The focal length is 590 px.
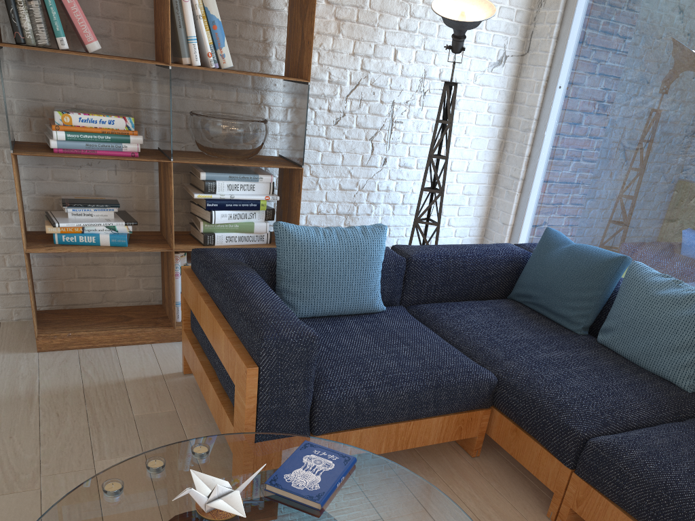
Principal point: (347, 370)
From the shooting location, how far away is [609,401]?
7.12 feet

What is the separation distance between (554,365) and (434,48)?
7.17 ft

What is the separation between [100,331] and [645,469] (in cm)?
252

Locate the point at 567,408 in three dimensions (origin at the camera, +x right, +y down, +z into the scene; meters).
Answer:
(0.79, 0.14, 2.12)

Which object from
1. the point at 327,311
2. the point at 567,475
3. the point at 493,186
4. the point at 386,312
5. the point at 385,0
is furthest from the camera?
the point at 493,186

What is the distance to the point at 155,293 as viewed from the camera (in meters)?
3.43

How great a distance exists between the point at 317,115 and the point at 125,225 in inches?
50.1

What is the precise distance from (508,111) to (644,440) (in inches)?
107

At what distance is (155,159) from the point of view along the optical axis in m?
2.74

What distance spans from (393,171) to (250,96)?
3.29 ft

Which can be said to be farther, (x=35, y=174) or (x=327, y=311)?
(x=35, y=174)

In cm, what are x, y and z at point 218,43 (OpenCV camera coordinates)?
(-59, -149, 268)

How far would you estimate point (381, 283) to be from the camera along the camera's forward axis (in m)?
2.82

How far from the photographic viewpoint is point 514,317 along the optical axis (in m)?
2.88

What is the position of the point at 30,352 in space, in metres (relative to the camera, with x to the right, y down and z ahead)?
(-1.54, -0.09, 2.89)

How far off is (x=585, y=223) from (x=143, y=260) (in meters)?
2.59

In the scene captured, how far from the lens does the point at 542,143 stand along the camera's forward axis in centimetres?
371

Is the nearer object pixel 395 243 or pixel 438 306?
pixel 438 306

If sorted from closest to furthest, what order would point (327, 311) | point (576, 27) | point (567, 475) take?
point (567, 475)
point (327, 311)
point (576, 27)

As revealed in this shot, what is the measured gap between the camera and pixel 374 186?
3.71 metres

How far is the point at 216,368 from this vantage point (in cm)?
227

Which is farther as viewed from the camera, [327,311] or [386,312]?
[386,312]

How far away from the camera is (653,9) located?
302 centimetres
